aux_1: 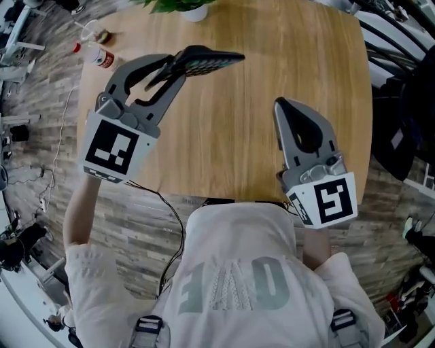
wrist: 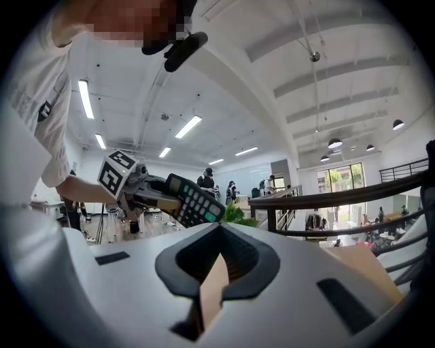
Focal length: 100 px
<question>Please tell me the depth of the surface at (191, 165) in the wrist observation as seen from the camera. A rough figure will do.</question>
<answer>~6.8 meters</answer>
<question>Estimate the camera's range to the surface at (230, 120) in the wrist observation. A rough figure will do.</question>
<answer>~3.7 meters</answer>
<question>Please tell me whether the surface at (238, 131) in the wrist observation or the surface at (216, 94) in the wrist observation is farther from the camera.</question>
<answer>The surface at (238, 131) in the wrist observation</answer>
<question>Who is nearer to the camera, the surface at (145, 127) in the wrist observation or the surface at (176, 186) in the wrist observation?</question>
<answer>The surface at (176, 186) in the wrist observation</answer>
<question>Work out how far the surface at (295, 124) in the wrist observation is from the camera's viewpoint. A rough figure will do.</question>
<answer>~3.7 meters</answer>
